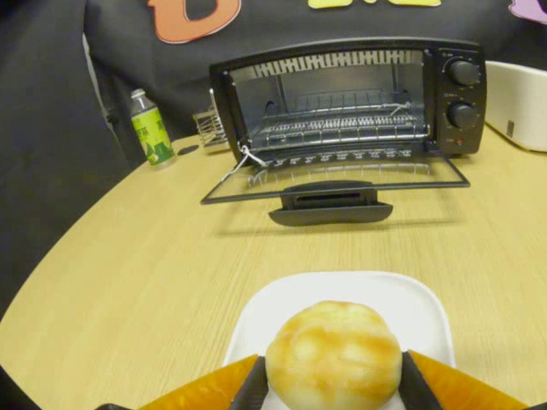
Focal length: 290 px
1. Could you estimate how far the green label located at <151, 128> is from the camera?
51.4 centimetres
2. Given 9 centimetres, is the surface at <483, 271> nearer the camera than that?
no
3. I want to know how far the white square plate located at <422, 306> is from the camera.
15.1 centimetres
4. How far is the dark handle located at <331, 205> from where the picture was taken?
25.3 centimetres
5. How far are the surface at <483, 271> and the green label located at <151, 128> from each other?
56.7 centimetres
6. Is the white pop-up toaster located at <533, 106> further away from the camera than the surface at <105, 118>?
no
